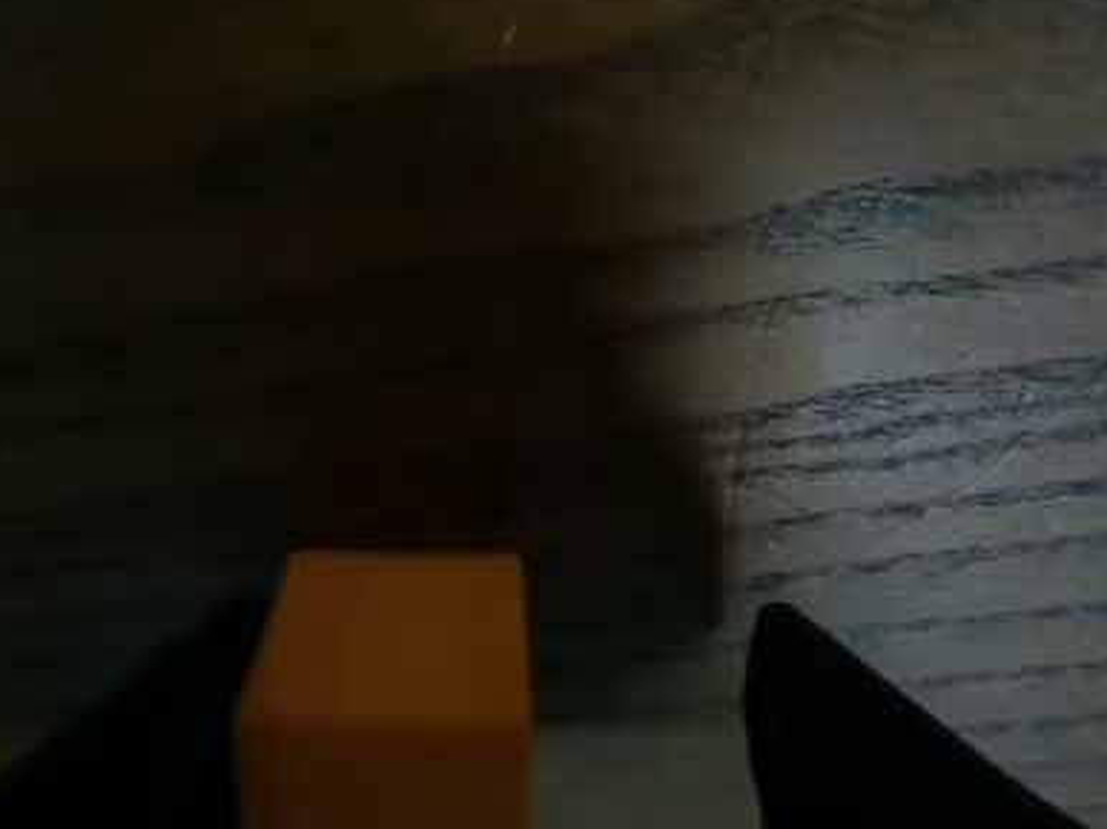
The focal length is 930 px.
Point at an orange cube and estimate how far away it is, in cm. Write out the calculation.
Position in the image: (385, 738)
Edges: (245, 691), (529, 691)
Span in the image = 529 − 245 = 284 px
Physical span ≈ 2.4 cm
Depth = focal length × physical span ÷ span in the image = 930 × 2.4 ÷ 284 = 7.9 cm
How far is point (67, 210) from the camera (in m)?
0.091
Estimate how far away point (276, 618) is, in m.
0.086
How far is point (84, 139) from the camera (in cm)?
9.0
